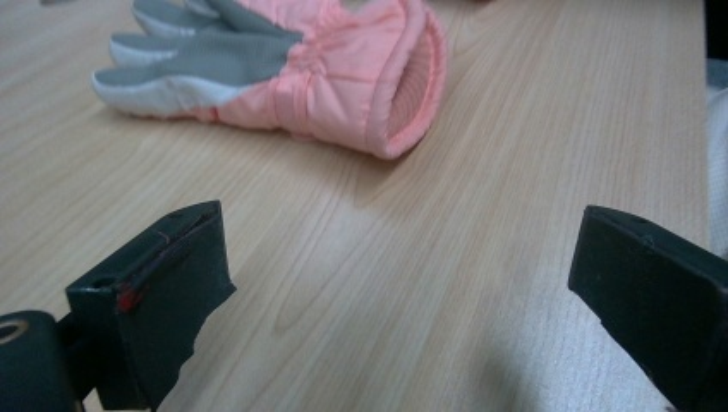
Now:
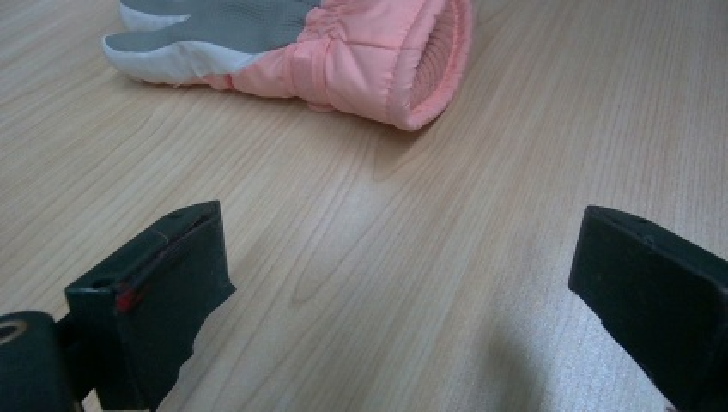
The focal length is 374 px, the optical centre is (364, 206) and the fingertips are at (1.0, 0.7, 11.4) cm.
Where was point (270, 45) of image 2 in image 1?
[254, 79]
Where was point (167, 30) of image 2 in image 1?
[155, 65]
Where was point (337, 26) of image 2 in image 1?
[317, 61]
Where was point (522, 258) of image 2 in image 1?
[499, 280]
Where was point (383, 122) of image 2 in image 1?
[363, 151]
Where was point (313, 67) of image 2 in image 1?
[295, 100]
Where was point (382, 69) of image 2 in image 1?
[359, 101]
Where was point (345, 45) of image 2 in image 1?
[325, 79]
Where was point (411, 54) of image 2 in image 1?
[387, 86]
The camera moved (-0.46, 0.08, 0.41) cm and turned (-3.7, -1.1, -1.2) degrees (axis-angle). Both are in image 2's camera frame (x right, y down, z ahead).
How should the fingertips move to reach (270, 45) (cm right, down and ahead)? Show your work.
Same point in image 1: (254, 79)
Lens distortion: small
Without the rotation = (254, 79) rotated by (3.7, 1.1, 1.2) degrees = (262, 50)
Disparity in x = 262 - 270 = -8 px, too small to triangulate
Depth: about 17.5 cm
Right of the camera = (x - centre x) * depth / focal length = (270 - 364) * 17.5 / 374 = -4.4 cm
Down from the camera = (y - centre y) * depth / focal length = (45 - 206) * 17.5 / 374 = -7.5 cm
Offset = (right, down, depth) - fingertips = (-4.4, -7.5, 17.5) - (1.0, 0.7, 11.4) = (-5.4, -8.2, 6.1) cm
Between the fingers? no
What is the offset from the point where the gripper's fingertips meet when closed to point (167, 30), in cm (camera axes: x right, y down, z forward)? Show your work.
Same point in image 1: (155, 65)
Lens distortion: small
Without the rotation = (155, 65) rotated by (3.7, 1.1, 1.2) degrees = (162, 34)
Disparity in x = 162 - 167 = -5 px, too small to triangulate
Depth: about 20.1 cm
Right of the camera: about -10.7 cm
Down from the camera: about -9.6 cm
Offset = (right, down, depth) - fingertips = (-10.7, -9.6, 20.1) - (1.0, 0.7, 11.4) = (-11.7, -10.3, 8.7) cm
Between the fingers? no
